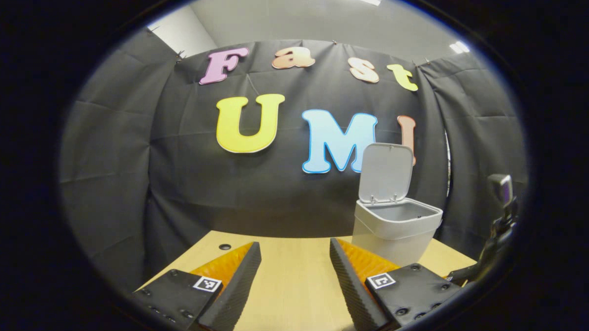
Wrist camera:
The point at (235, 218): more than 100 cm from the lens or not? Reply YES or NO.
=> NO
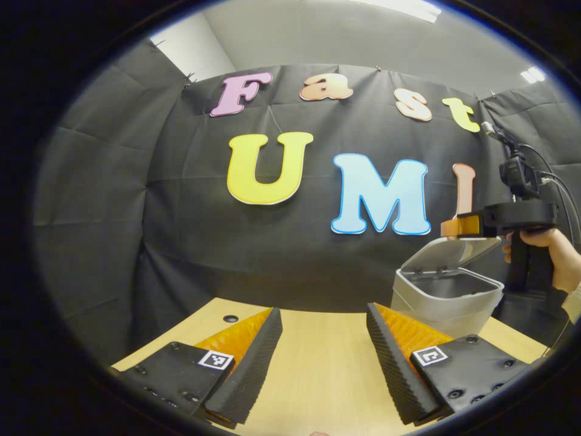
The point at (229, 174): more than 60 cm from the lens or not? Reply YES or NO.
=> YES
